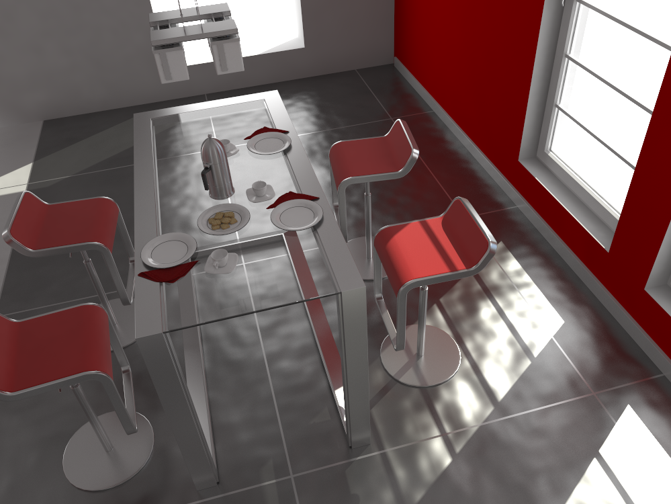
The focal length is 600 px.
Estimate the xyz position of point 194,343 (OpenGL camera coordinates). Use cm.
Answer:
(-76, -49, -323)

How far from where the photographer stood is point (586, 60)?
325 centimetres

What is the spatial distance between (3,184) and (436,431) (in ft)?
12.6

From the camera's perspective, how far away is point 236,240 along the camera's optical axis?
2344mm

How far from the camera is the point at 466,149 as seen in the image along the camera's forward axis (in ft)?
15.3

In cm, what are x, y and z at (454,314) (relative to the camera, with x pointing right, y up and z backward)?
(67, -35, -334)

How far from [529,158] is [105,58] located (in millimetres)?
3743

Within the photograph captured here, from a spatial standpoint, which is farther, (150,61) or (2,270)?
(150,61)

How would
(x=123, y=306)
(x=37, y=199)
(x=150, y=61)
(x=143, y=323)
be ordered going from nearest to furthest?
1. (x=143, y=323)
2. (x=37, y=199)
3. (x=123, y=306)
4. (x=150, y=61)

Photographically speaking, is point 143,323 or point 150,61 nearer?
point 143,323

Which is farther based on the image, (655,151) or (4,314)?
(4,314)

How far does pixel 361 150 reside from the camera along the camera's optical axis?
3.32m

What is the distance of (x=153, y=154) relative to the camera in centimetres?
289

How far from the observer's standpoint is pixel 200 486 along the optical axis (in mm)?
2602

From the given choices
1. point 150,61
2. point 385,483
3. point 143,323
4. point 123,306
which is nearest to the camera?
point 143,323

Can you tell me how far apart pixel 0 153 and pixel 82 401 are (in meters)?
3.40

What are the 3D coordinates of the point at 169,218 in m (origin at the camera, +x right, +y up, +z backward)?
(-0.69, 0.14, -2.48)

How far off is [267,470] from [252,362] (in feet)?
2.08

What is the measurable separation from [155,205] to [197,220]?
26cm

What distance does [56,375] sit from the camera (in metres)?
2.20

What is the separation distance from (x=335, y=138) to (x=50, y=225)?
2562mm

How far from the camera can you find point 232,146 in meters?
2.89

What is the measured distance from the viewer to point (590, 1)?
3121 mm
